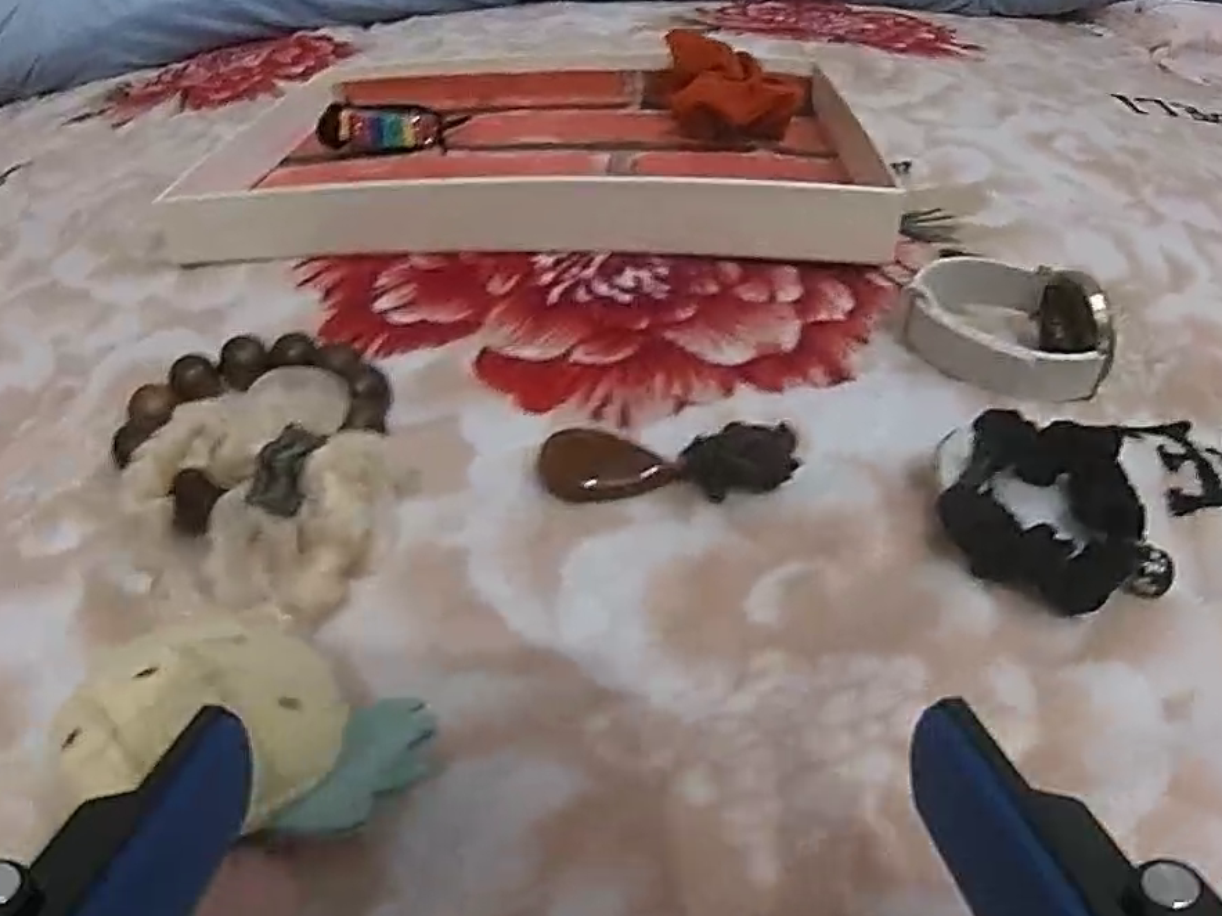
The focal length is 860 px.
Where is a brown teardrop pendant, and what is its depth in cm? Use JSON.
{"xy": [577, 462], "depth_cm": 24.1}
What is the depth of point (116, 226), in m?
0.406
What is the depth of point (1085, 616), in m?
0.186
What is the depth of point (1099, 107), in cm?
53.7
